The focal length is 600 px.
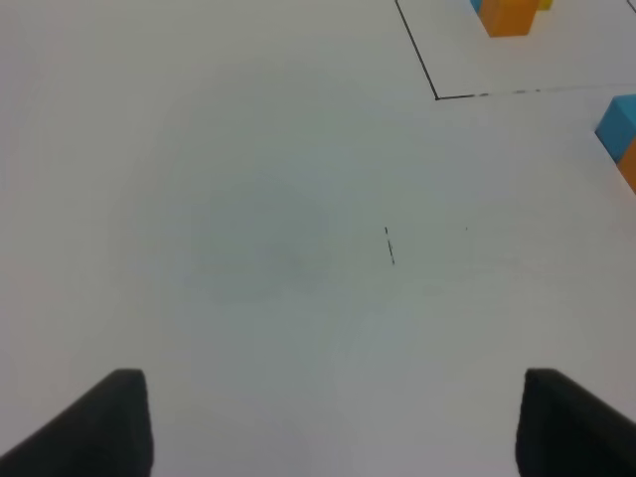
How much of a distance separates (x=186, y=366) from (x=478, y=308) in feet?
0.644

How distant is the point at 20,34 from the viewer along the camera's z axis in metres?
0.564

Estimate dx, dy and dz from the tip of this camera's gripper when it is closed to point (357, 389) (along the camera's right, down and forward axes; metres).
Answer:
(0.017, 0.060, 0.249)

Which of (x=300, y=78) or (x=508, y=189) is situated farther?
(x=300, y=78)

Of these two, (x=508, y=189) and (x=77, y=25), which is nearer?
(x=508, y=189)

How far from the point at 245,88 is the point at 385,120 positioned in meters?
0.126

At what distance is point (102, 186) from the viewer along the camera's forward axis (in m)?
0.460

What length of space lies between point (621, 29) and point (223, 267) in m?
0.473

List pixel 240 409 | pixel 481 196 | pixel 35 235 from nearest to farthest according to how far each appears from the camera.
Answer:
pixel 240 409
pixel 35 235
pixel 481 196

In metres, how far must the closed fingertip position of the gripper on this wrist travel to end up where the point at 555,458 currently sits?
0.042

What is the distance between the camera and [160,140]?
0.491m

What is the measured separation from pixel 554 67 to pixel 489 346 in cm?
30.8

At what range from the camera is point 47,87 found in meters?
0.523

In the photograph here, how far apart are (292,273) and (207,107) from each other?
0.184 m

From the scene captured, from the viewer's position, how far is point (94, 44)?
0.559m

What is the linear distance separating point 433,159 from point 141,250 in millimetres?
239

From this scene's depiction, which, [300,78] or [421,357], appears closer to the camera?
[421,357]

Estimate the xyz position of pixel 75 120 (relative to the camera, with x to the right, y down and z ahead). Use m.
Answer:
(-0.204, -0.100, 0.500)

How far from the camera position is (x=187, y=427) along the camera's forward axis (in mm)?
354

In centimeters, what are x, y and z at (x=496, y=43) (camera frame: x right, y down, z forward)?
(16.7, -19.2, 58.6)

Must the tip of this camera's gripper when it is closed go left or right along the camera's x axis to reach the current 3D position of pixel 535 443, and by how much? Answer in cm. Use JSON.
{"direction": "right", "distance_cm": 3.4}

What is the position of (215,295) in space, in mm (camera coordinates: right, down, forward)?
(-73, 36, 408)

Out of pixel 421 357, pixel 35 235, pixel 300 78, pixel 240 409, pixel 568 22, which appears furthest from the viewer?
pixel 568 22

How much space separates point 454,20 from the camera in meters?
0.605

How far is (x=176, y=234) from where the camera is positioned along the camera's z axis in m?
0.437

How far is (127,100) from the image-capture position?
1.698 feet

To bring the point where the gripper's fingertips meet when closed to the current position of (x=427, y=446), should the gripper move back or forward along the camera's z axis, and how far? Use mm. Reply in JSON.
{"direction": "forward", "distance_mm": 230}
